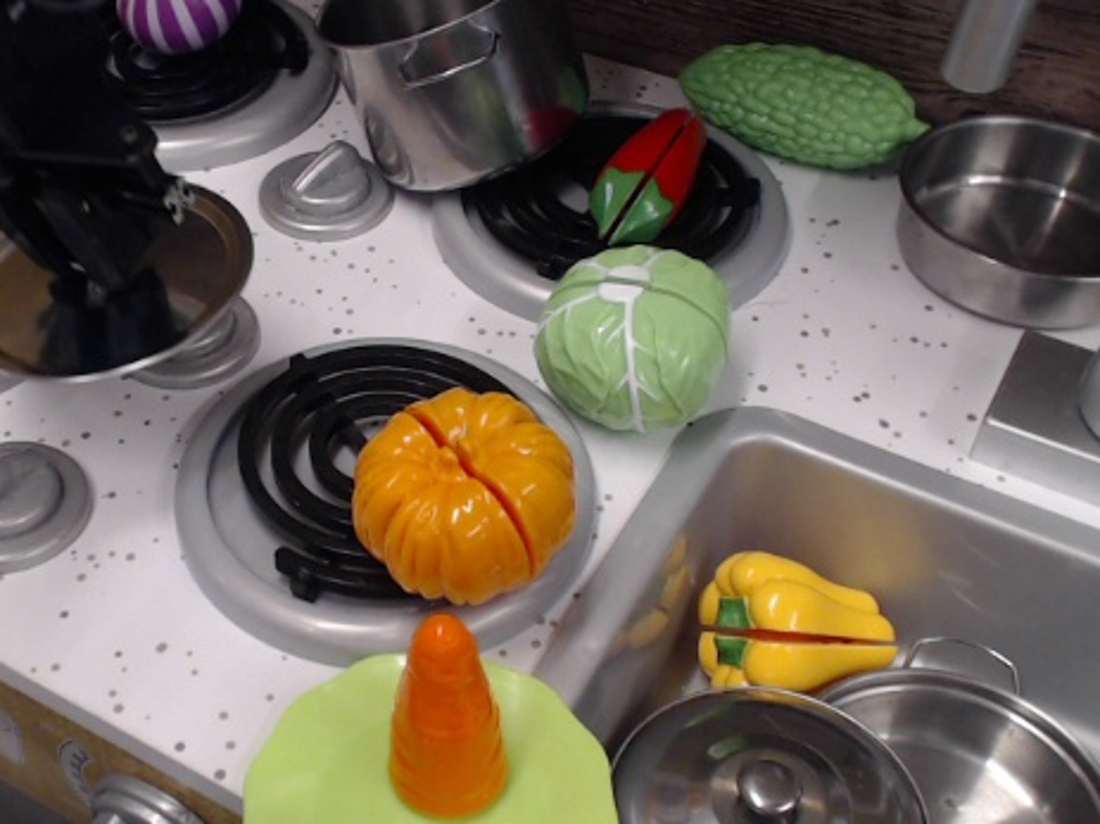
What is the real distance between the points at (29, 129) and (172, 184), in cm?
4.2
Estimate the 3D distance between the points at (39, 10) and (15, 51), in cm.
1.3
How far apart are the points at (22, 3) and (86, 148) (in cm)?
4.1
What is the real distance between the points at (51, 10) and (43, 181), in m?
0.05
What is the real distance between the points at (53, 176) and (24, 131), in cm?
2.4
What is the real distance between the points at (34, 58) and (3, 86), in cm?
1.3
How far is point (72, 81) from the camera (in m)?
0.41
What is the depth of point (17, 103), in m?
0.39
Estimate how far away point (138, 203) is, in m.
0.41
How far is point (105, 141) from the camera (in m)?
0.39
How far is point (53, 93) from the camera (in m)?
0.40
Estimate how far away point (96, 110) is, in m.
0.40
